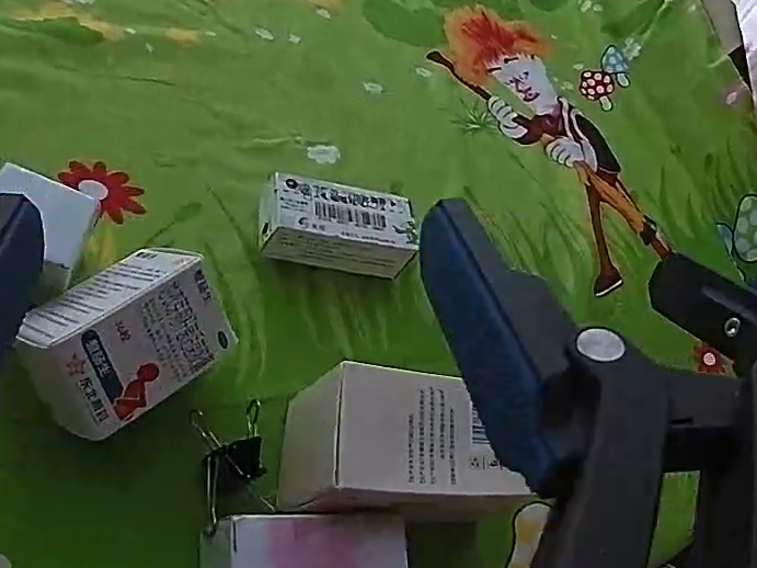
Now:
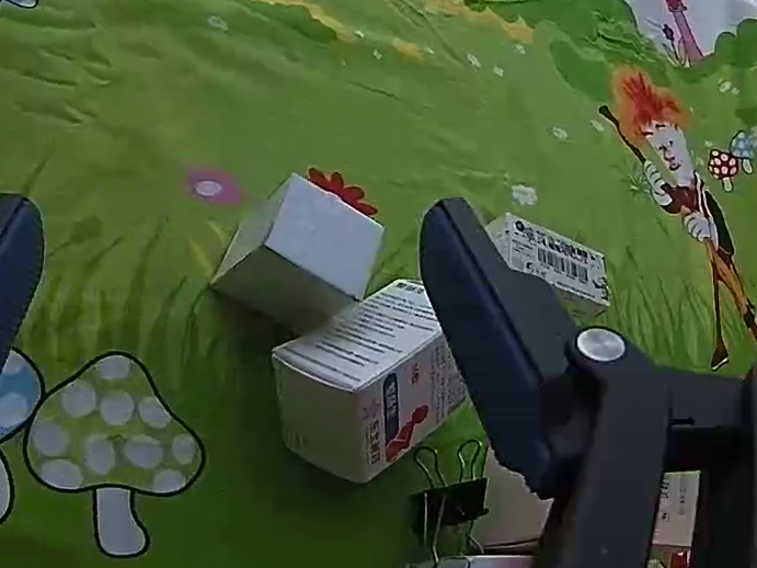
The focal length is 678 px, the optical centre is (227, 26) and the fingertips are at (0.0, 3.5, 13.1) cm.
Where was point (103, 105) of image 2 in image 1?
out of view
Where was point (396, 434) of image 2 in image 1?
[121, 392]
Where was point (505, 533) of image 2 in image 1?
[296, 493]
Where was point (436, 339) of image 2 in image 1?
[143, 299]
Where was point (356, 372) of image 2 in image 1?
[58, 332]
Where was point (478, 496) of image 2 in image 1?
[252, 454]
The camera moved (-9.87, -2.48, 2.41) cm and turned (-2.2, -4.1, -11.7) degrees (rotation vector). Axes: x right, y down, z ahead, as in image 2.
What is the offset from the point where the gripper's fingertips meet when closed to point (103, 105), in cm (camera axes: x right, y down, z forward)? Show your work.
Same point in image 1: out of view, so can't triangulate
Depth ≈ 27.1 cm
Right of the camera = (x − centre x) × depth / focal length = (103 − 227) × 27.1 / 678 = -5.0 cm
Down from the camera = (y − centre y) × depth / focal length = (105 − 26) × 27.1 / 678 = 3.2 cm
Offset = (right, down, depth) − fingertips = (-5.0, 3.2, 27.1) − (0.0, 3.5, 13.1) = (-5.0, -0.3, 14.0) cm
Would the fingertips close on that exact spot? no
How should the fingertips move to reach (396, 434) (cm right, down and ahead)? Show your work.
Same point in image 1: (121, 392)
Lens distortion: too large to triangulate
Depth ≈ 18.5 cm
Right of the camera ≈ 5.4 cm
Down from the camera ≈ 13.2 cm
Offset = (right, down, depth) − fingertips = (5.4, 13.2, 18.5) − (0.0, 3.5, 13.1) = (5.4, 9.7, 5.4) cm
Would the fingertips close on that exact spot? no
